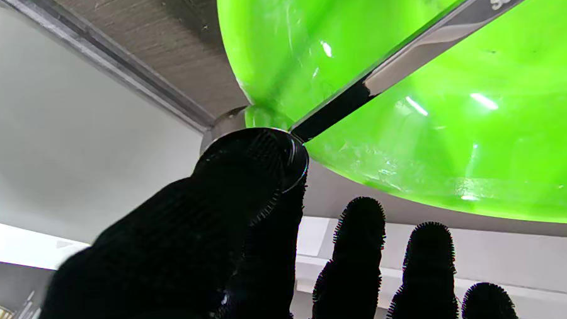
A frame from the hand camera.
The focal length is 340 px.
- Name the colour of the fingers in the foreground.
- The fingers in the foreground are black.
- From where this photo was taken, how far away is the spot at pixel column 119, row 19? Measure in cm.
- The spot at pixel column 119, row 19 sits 18.1 cm from the camera.
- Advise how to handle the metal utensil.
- Grip it firmly by its handle and move it slowly so that it doesn't scrape or knock what is around it.
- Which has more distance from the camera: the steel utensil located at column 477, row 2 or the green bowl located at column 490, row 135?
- Between the green bowl located at column 490, row 135 and the steel utensil located at column 477, row 2, the one lying at greater depth is the green bowl.
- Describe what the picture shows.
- A black, textured hand or gripper is close to a shiny metal utensil that reaches across a glossy bright green bowl, with grey and white surfaces around them.
